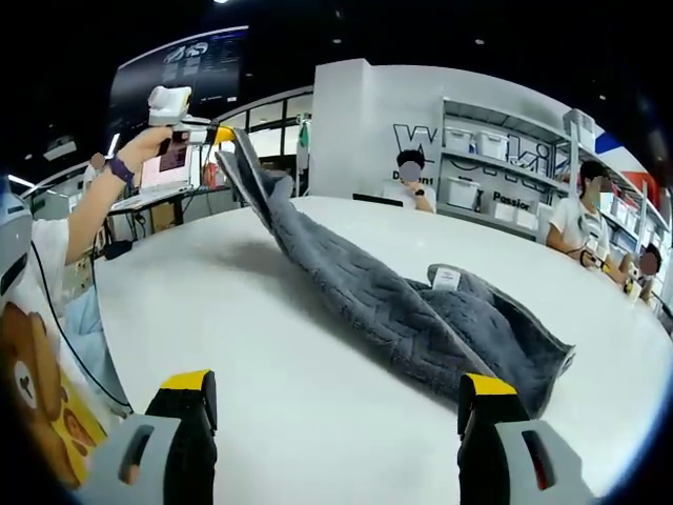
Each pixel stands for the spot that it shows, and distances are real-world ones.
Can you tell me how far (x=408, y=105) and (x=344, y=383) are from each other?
3638 mm

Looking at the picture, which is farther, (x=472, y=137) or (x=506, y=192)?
(x=506, y=192)

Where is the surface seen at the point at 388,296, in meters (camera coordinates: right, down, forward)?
(0.051, 0.027, 0.221)

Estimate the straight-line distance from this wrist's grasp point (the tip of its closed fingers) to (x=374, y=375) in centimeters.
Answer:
6.7

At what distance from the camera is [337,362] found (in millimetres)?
192

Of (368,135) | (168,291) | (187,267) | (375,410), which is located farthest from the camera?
(368,135)

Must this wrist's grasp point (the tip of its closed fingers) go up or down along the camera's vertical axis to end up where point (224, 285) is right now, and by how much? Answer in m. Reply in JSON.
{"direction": "up", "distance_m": 0.031}

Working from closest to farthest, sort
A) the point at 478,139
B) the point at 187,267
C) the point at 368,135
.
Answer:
the point at 187,267 → the point at 478,139 → the point at 368,135

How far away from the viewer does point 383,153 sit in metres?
3.011

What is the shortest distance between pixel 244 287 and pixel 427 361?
256 mm

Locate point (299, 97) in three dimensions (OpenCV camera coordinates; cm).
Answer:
(-75.1, -331.2, 326.2)

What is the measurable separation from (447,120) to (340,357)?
3204mm

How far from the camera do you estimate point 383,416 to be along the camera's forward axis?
0.140 metres

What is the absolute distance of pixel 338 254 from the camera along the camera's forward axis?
0.278 metres

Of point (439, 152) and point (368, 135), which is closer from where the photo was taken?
point (439, 152)

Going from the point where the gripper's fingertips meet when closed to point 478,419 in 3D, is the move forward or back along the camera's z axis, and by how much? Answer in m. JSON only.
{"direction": "back", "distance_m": 0.076}

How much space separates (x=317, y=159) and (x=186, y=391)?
146.38 inches

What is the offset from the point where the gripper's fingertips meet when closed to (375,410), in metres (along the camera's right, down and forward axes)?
(0.018, 0.054, 0.017)

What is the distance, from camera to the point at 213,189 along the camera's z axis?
6.117 feet

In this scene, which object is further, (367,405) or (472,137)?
(472,137)

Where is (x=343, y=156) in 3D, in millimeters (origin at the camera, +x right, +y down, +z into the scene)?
(78, -1765, 3130)

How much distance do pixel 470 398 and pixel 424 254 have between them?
0.430 m

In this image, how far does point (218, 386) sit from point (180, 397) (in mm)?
105

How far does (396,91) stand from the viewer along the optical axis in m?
2.476

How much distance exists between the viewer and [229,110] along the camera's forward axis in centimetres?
364.3

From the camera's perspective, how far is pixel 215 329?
0.215m

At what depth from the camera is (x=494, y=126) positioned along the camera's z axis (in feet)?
6.386
